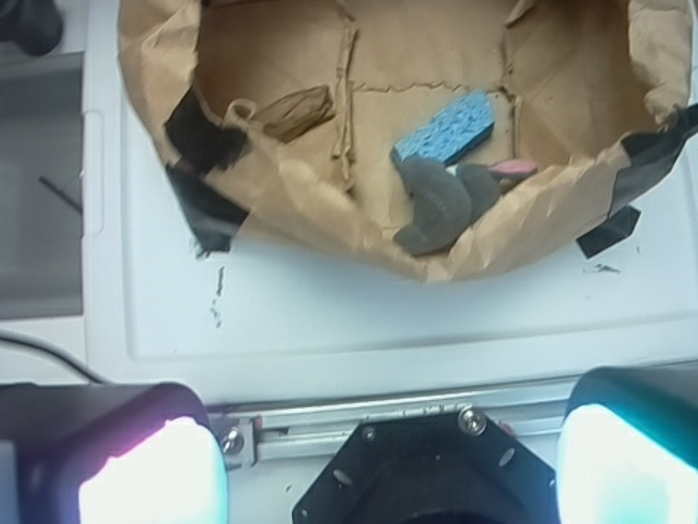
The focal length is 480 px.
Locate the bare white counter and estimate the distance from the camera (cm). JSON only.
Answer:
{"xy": [368, 311], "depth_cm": 28.3}

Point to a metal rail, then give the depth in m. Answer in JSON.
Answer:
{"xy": [345, 422], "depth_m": 0.278}

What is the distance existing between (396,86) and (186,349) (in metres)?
0.201

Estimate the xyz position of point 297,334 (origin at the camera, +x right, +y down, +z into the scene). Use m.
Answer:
(-0.030, 0.043, 0.284)

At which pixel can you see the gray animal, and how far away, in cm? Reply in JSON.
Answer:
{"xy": [444, 200], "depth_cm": 24.1}

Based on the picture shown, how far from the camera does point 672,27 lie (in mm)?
180

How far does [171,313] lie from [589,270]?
249 millimetres

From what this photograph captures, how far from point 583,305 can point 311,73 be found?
215 millimetres

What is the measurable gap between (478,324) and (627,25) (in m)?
0.170

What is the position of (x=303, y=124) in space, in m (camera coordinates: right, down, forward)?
(-0.027, -0.081, 0.282)

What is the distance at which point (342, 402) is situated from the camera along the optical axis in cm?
27.9

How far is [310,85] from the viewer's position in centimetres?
29.0

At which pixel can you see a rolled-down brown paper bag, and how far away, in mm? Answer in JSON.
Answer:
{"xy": [307, 203], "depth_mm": 169}

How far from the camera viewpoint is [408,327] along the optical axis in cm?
28.1

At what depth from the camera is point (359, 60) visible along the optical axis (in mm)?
291

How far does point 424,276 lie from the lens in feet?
0.539

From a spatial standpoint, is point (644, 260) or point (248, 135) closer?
point (248, 135)

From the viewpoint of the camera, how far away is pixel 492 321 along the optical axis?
280mm

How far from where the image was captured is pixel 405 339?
0.922 feet

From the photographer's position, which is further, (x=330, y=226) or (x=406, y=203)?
(x=406, y=203)
